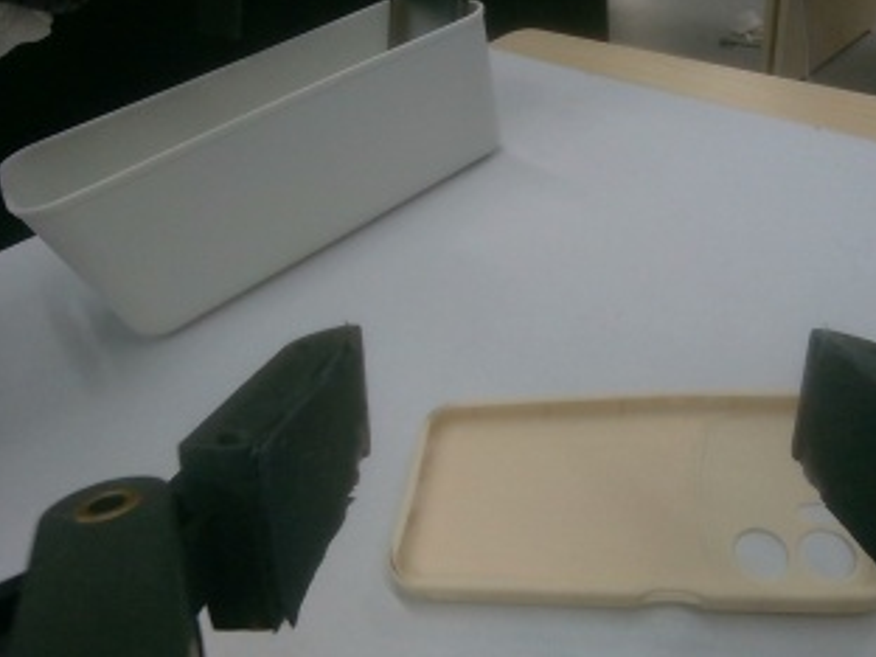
- the white bin real-world length (cm): 25.6
- measured depth of the beige phone case (cm): 22.7
- estimated depth of the white bin (cm): 32.6
